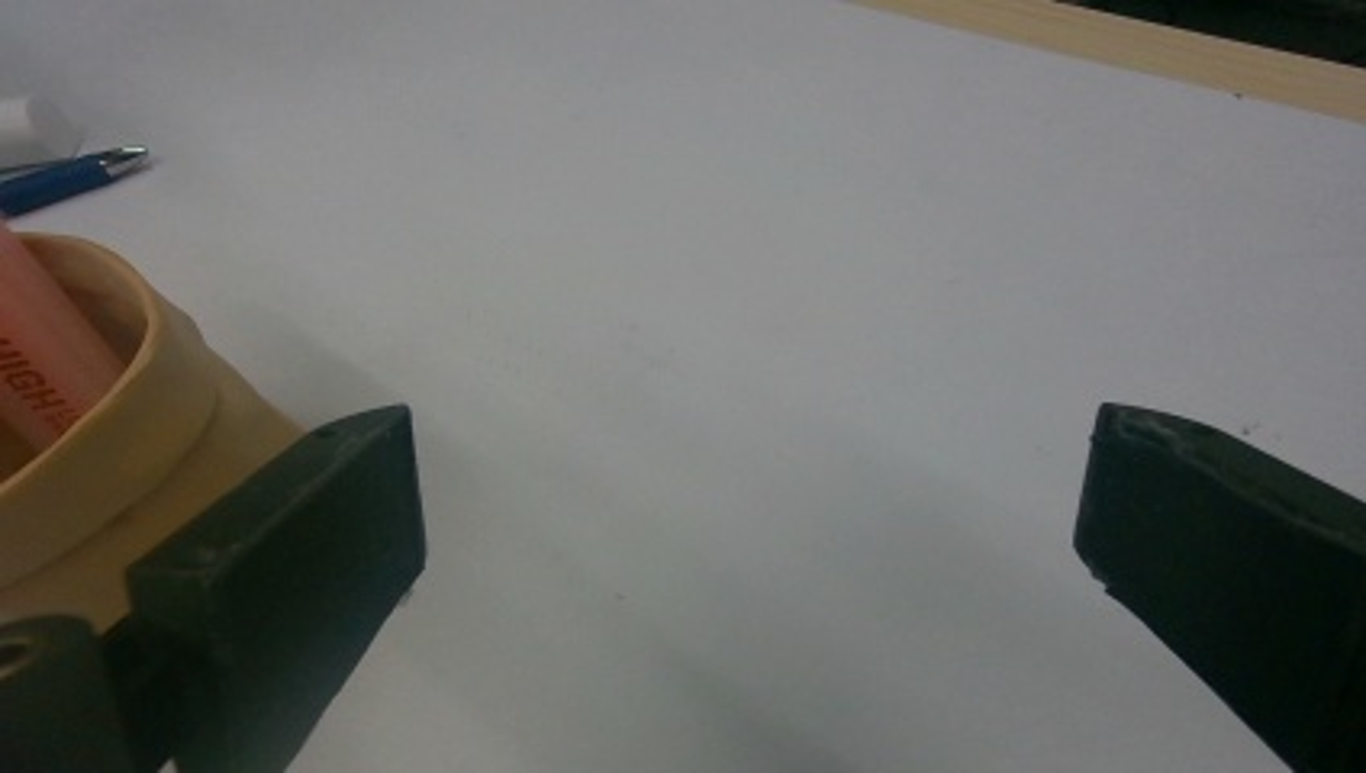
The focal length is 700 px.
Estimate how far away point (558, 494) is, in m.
0.189
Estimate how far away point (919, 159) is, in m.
0.266
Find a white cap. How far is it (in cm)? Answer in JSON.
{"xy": [40, 136], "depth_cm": 28.1}
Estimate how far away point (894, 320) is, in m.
0.219
